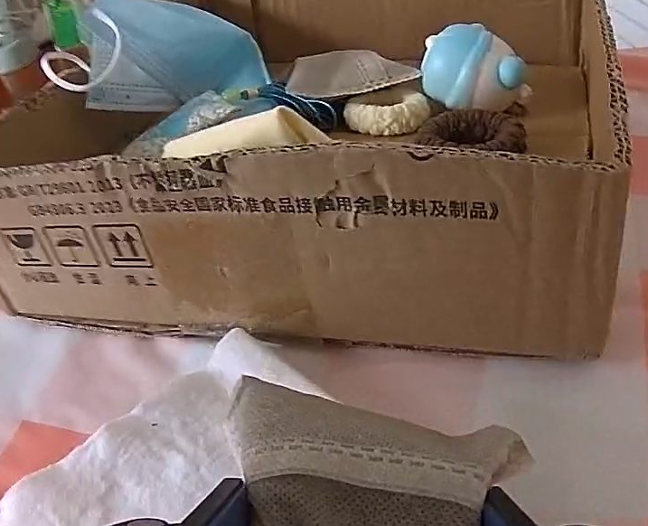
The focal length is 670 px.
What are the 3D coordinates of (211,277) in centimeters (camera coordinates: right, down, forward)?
(-3.9, 0.4, 23.3)

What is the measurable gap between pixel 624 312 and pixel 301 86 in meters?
0.188

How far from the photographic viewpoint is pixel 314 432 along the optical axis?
0.447 feet

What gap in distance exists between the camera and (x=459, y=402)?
21.6 cm

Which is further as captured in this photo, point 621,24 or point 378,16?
point 621,24

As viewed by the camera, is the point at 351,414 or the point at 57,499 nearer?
the point at 351,414

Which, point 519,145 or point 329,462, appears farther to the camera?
point 519,145

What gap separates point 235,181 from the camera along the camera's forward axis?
20.4 cm

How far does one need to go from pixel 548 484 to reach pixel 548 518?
0.012 m

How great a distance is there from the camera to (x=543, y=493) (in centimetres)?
18.3

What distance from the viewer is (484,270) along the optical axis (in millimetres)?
199

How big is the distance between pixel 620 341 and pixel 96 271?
0.196 metres

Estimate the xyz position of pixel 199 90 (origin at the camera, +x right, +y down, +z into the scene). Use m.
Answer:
(-0.069, -0.095, 0.359)

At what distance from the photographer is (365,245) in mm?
206

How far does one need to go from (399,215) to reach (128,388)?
124 millimetres

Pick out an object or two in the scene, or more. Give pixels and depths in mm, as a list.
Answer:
- grey pouch (370, 498): 125 mm
- cardboard box (315, 256): 214 mm
- white towel (135, 445): 208 mm
- face mask (178, 51): 333 mm

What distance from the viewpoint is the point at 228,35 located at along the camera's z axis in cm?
35.0

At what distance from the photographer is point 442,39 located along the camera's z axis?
0.314 metres
